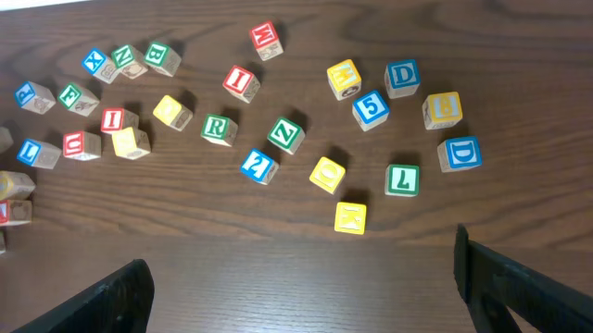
the yellow block near (350, 212) span across (cm): 3.1
the yellow block near (350, 212) distance from lens (cm): 31.2
